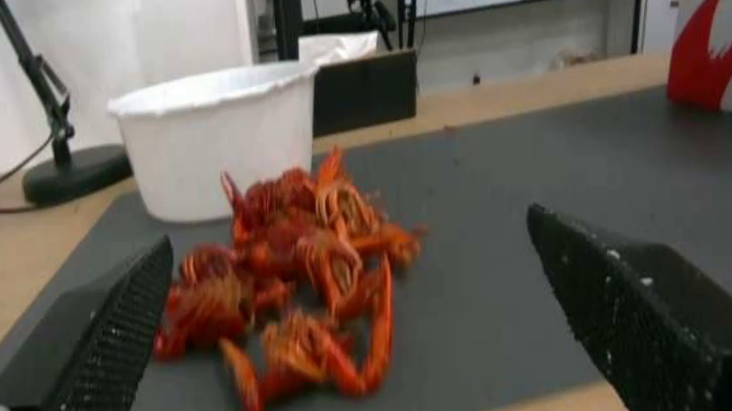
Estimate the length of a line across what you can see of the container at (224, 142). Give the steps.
Real span ≈ 18.1 cm
Opposite edges: (130, 160), (311, 127)
Apparent span = √((311 - 130)² + (160 - 127)²) = 184 px
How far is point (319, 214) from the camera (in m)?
0.34
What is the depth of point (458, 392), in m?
0.20
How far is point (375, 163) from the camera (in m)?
0.49
